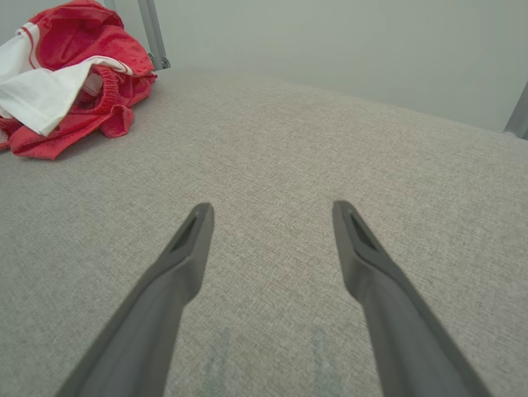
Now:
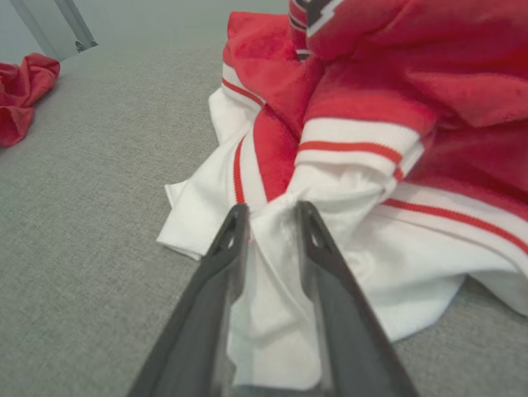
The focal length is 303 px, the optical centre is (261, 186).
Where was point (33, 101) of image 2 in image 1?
[133, 104]
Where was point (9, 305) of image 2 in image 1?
[119, 267]
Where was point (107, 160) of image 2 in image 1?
[205, 170]
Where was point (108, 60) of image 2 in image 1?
[197, 84]
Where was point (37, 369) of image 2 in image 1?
hidden
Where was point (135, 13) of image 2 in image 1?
[210, 44]
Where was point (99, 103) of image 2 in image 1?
[194, 120]
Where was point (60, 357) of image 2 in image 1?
hidden
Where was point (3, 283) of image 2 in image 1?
[113, 249]
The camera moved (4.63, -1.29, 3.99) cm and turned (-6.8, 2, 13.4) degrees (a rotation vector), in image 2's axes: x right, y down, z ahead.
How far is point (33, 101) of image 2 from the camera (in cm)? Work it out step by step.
Same point in image 1: (133, 104)
Lens distortion: too large to triangulate
Depth by eye ~ 30.7 cm
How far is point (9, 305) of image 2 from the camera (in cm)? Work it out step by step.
Same point in image 1: (119, 267)
Lens distortion: too large to triangulate
Depth by eye ~ 15.0 cm
